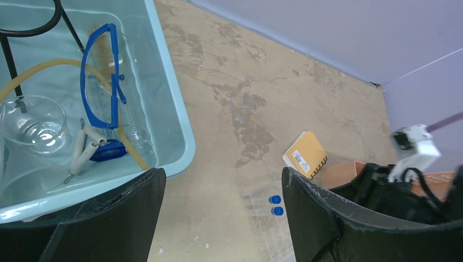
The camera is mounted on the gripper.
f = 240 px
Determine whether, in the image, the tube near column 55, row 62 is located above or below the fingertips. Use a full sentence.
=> The tube near column 55, row 62 appears above the fingertips in the image.
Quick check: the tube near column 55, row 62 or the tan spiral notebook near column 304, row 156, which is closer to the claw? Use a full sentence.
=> For the tube near column 55, row 62 versus the tan spiral notebook near column 304, row 156, the item nearer the tool tip is the tube.
